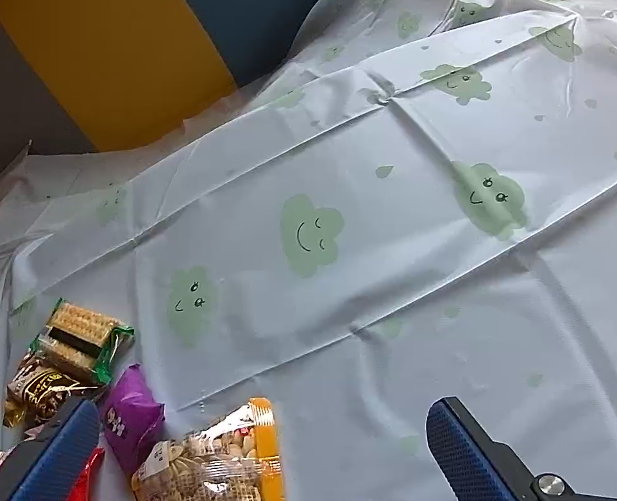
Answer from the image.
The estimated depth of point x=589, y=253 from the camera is 19 cm.
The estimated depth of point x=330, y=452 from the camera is 19 cm.
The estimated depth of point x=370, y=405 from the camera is 19 cm.
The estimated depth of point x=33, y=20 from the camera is 60 cm.
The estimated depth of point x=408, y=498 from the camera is 16 cm.
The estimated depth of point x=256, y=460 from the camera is 18 cm.
